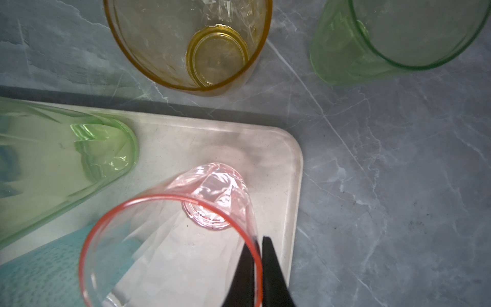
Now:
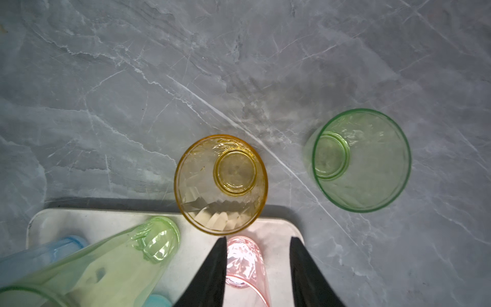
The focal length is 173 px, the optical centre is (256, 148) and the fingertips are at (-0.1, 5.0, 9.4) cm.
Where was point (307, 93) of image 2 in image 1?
out of view
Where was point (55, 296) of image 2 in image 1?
out of view
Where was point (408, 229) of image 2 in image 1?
[422, 154]
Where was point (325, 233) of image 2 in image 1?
[328, 154]
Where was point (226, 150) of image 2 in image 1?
[206, 26]
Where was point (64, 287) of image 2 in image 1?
out of view
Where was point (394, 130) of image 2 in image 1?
out of view
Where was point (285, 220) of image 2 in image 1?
[281, 129]
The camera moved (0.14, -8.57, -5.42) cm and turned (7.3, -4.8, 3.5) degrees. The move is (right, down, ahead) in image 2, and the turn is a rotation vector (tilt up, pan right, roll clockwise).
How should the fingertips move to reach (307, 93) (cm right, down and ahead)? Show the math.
Match in image 1: out of view, so can't triangulate
Depth by eye ≈ 24.0 cm
Right of the camera ≈ 7.0 cm
Down from the camera ≈ -7.1 cm
From the fingertips = (right, down, depth) − fingertips = (7.0, -7.1, 24.0) − (-0.1, 5.0, 9.4) = (7.1, -12.1, 14.6) cm
Between the fingers? no
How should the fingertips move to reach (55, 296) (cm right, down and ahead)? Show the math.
Match in image 1: out of view, so can't triangulate
Depth by eye ≈ 10.5 cm
Right of the camera ≈ -12.2 cm
Down from the camera ≈ 8.4 cm
From the fingertips = (right, down, depth) − fingertips = (-12.2, 8.4, 10.5) − (-0.1, 5.0, 9.4) = (-12.1, 3.4, 1.1) cm
Between the fingers? no
